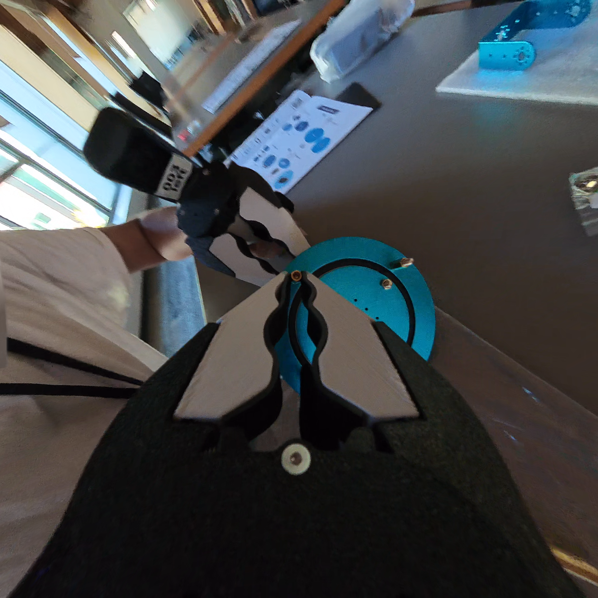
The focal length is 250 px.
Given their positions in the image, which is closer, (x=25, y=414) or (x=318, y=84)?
(x=25, y=414)

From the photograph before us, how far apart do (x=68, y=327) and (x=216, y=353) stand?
0.333 metres

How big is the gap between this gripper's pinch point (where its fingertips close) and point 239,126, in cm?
103.8

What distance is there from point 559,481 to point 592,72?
0.325 m

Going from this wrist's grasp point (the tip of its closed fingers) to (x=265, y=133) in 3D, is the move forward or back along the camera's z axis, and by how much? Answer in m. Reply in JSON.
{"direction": "forward", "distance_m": 0.396}

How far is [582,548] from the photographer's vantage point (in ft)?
0.381

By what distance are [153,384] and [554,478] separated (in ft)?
0.641

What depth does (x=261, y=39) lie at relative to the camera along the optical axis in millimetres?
1096

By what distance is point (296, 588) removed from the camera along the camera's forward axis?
37mm

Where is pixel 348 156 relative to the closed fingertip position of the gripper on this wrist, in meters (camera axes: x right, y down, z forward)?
(0.071, -0.191, 0.209)

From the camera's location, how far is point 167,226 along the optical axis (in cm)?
38.7

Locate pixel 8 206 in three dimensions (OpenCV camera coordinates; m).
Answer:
(-2.683, -0.853, 2.318)

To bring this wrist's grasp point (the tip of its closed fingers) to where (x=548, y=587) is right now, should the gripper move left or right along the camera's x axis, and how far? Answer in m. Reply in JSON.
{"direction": "right", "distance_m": 0.040}

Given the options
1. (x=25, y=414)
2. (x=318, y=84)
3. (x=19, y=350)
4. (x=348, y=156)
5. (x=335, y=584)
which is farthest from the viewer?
(x=318, y=84)

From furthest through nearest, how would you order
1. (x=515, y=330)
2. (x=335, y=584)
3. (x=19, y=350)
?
(x=19, y=350) → (x=515, y=330) → (x=335, y=584)

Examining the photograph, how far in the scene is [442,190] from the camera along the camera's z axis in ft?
0.816

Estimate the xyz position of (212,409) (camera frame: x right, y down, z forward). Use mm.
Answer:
(-22, 29, 65)

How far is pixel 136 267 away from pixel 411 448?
491 mm

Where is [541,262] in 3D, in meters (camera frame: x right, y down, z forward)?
(0.171, -0.026, 0.177)

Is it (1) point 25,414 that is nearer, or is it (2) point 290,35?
(1) point 25,414

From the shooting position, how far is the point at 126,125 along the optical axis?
0.529 feet

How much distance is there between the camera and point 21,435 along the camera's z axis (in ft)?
0.706

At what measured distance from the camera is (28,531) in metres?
0.191

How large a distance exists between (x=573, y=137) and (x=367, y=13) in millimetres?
433

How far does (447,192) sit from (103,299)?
18.35 inches

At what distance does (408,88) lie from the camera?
0.358 m

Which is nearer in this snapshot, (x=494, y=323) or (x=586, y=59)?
(x=494, y=323)
